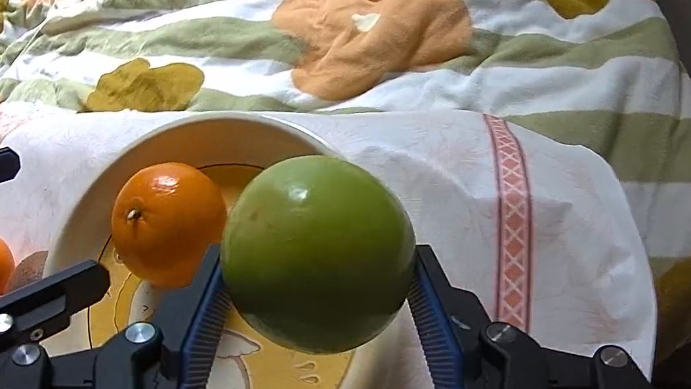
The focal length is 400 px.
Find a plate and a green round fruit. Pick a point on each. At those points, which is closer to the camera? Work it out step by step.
Plate: at (81, 202), depth ≈ 21.2 cm
Green round fruit: at (319, 251), depth ≈ 8.8 cm
Comparison: 8.8 < 21.2
Answer: green round fruit
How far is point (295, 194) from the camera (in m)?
0.094
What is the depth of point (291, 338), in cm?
9.4
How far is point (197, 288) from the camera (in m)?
0.093
